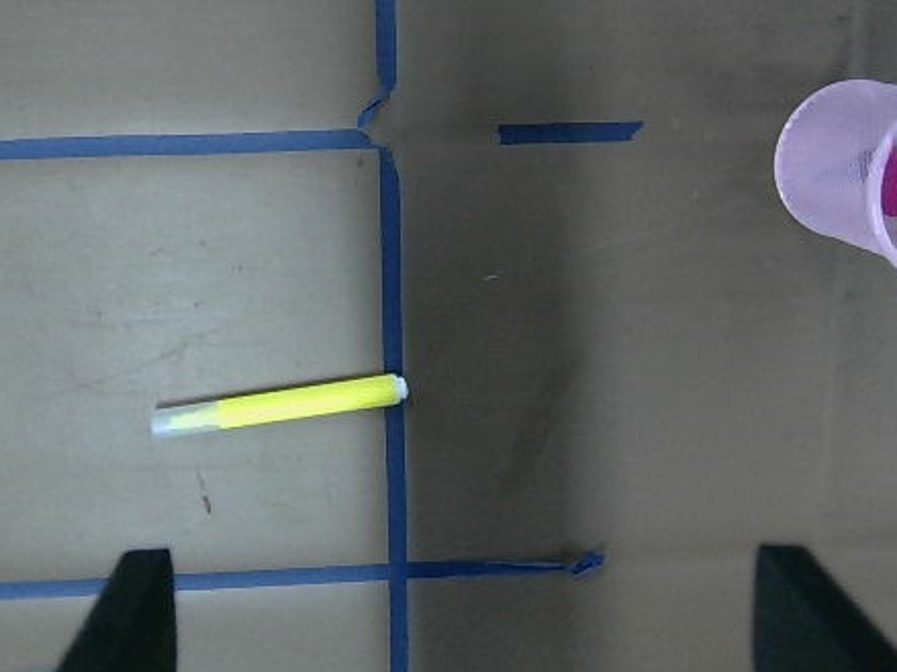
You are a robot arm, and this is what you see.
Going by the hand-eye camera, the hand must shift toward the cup up.
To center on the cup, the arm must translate right.
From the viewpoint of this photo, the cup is 43.7 centimeters away.
